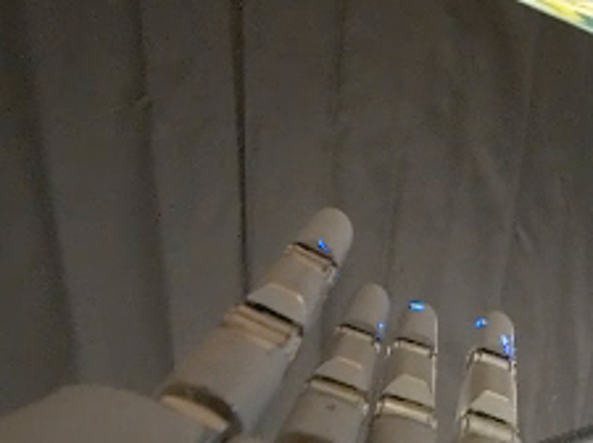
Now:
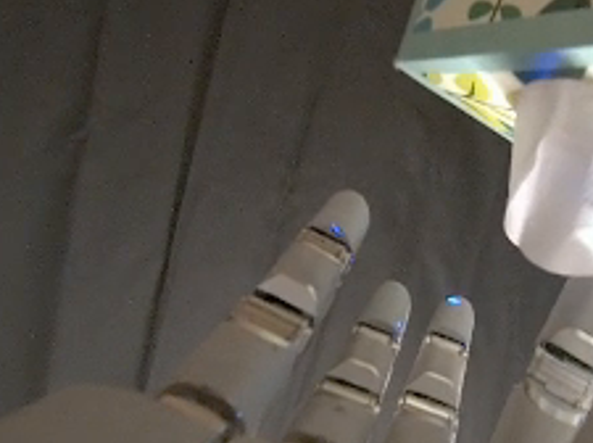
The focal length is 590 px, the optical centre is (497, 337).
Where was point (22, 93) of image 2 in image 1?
[87, 72]
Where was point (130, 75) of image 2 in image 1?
[173, 30]
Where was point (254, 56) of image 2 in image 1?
out of view
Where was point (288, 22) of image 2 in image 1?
out of view
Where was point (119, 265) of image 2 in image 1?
[205, 215]
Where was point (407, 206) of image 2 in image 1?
[449, 103]
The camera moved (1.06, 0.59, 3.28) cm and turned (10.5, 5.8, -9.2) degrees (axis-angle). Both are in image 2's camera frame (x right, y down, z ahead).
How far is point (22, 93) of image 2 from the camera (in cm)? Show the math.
Match in image 1: (87, 72)
Lens distortion: small, but non-square pixels can throw off triangulation
Depth by eye ≈ 49.9 cm
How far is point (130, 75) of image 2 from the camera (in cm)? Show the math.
Match in image 1: (173, 30)
Lens distortion: small, but non-square pixels can throw off triangulation
Depth by eye ≈ 54.6 cm
